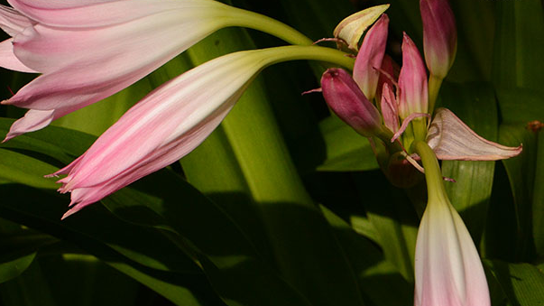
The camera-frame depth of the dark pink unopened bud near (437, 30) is 43.6 cm.
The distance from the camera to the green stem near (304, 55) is 42.3 cm.
